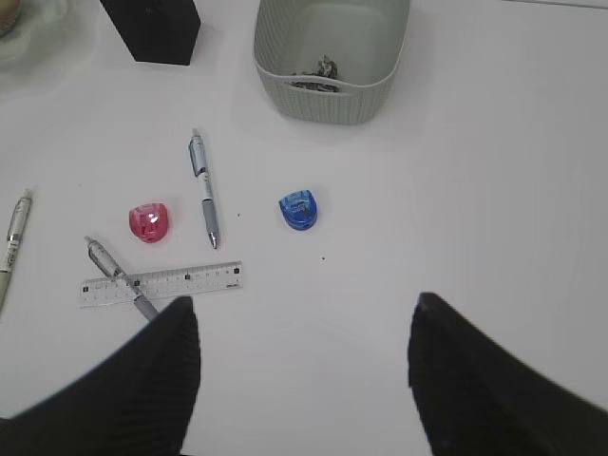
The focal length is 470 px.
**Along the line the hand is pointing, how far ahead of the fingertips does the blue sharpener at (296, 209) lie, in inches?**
13.5 inches

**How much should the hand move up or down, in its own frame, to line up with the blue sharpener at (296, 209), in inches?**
5.0 inches down

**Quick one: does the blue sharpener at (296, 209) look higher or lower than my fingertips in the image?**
higher

